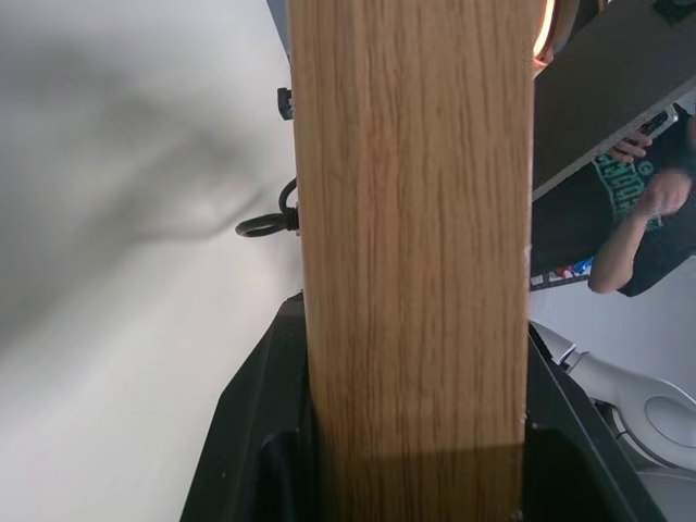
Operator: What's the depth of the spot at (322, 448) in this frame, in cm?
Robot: ~6 centimeters
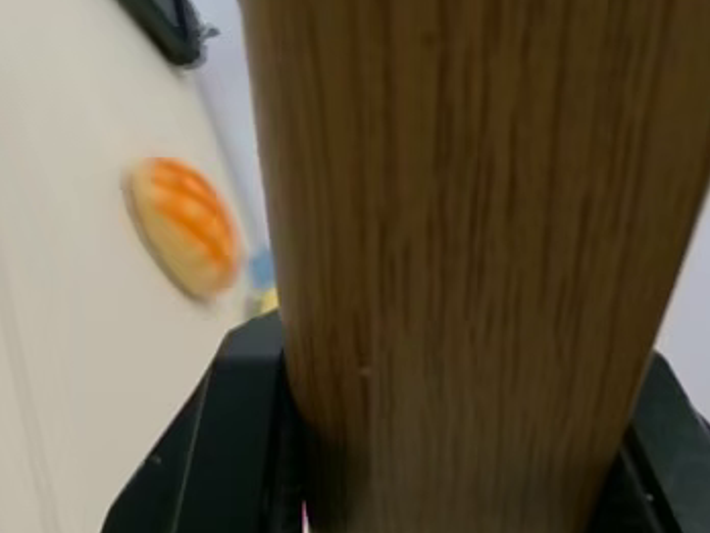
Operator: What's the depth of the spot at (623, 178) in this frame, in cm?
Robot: ~5 centimeters
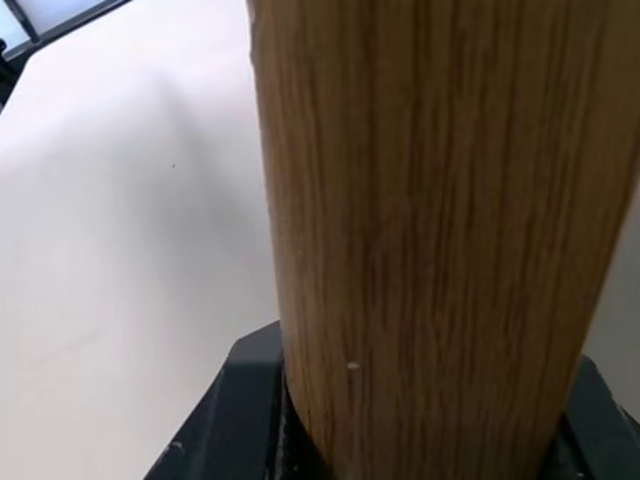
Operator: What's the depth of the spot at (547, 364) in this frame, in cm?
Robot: ~6 centimeters
